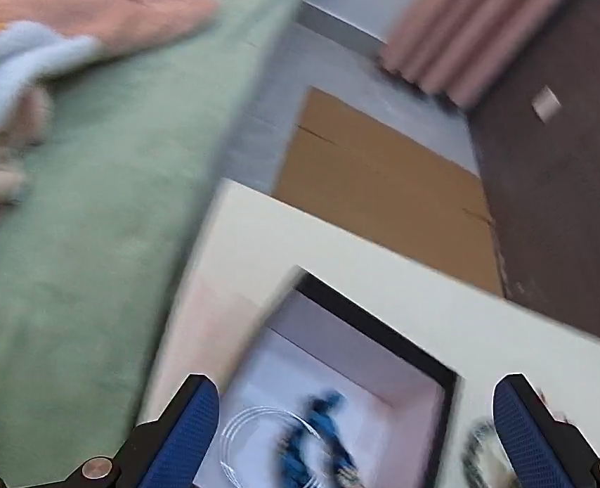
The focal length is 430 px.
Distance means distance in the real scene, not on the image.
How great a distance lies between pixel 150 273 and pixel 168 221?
0.042 meters

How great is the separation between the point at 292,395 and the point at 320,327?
4.3 cm

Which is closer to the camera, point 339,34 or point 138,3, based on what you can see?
point 138,3

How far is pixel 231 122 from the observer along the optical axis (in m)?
0.384

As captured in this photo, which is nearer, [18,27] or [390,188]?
[18,27]

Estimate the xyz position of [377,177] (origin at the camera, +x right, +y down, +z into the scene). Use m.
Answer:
(0.215, -0.187, 1.192)

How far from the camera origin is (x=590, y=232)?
0.885 m

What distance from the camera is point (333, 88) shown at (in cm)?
139.9

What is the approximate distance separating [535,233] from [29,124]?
46.86 inches

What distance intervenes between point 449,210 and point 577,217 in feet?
1.311

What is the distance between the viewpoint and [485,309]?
351 mm

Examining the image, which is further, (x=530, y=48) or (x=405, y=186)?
(x=530, y=48)

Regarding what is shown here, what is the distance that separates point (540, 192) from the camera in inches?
43.97

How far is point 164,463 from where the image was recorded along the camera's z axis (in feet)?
0.260

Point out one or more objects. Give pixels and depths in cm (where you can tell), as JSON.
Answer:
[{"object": "thin silver wire hoop", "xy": [256, 453]}, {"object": "black square cardboard box", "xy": [424, 485], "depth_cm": 17.4}]

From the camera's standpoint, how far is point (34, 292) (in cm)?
20.5

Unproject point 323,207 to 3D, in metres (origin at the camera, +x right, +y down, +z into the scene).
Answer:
(0.055, -0.086, 1.030)

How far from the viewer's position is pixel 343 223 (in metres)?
1.024
